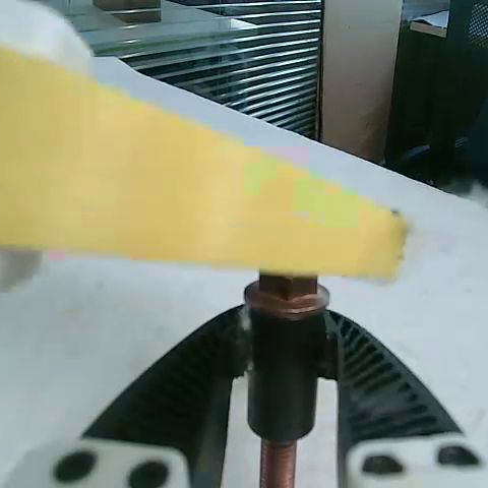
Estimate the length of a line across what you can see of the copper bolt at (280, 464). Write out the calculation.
True size ≈ 1.0 cm
Edges: (260, 463), (295, 465)
Size in the image = √((295 - 260)² + (465 - 463)²) = 35 px
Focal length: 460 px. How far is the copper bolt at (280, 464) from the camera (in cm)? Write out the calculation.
Depth = focal length × true size / size in the image = 460 × 1.0 / 35 = 13.1 cm
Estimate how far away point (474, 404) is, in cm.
25.3
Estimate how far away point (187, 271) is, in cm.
30.7
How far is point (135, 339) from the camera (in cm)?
25.9
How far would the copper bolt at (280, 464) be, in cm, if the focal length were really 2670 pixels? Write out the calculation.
Depth = focal length × true size / size in the image = 2670 × 1.0 / 35 = 76.3 cm
